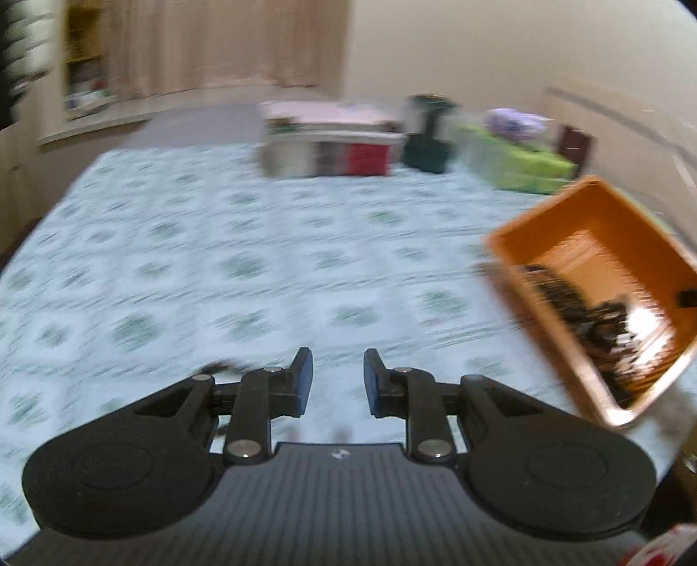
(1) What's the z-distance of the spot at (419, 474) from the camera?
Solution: 52 mm
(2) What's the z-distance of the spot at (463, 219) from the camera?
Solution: 469 mm
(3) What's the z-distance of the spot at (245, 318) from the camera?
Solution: 273 mm
